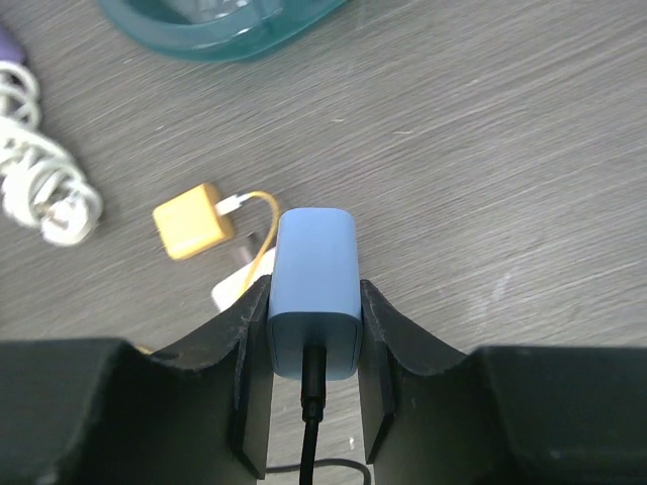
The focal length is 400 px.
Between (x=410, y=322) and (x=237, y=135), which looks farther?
(x=237, y=135)

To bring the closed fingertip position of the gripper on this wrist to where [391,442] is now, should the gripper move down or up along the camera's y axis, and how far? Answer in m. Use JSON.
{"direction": "down", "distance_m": 0.020}

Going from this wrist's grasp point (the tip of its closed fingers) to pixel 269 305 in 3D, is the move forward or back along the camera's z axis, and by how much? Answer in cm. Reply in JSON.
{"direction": "back", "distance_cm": 3.0}

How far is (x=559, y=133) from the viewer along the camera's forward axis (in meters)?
0.263

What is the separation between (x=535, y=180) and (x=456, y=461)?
10.25 inches

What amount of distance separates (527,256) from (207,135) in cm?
24.8

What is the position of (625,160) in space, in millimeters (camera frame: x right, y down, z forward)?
(196, -53, 256)

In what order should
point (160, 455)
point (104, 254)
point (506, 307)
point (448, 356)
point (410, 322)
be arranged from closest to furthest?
point (160, 455), point (448, 356), point (410, 322), point (506, 307), point (104, 254)

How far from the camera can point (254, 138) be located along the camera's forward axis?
0.300 metres

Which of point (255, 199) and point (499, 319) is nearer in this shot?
point (499, 319)

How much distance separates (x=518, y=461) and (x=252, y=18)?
0.236m

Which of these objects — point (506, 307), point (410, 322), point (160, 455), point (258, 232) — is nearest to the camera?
point (160, 455)

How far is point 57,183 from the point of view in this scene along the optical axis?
29.5 cm

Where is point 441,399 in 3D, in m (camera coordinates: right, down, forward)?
(0.014, 0.019, 0.047)

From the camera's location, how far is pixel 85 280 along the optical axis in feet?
1.056

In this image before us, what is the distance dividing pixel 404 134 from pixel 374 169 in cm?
3.2

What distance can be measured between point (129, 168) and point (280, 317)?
26.3 centimetres

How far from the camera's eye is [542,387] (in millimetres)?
32

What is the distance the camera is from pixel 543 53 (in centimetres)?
26.6

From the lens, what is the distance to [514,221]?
0.875 ft

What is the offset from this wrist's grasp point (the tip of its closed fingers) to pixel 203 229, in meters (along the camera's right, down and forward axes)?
(-0.081, -0.026, 0.125)

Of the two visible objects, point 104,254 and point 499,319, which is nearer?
point 499,319

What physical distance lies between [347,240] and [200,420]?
0.261 feet

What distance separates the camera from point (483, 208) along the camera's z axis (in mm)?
270

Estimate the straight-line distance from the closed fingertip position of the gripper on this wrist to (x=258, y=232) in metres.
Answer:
0.157

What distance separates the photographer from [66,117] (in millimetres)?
329

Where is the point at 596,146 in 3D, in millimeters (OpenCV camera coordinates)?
(180, -63, 259)
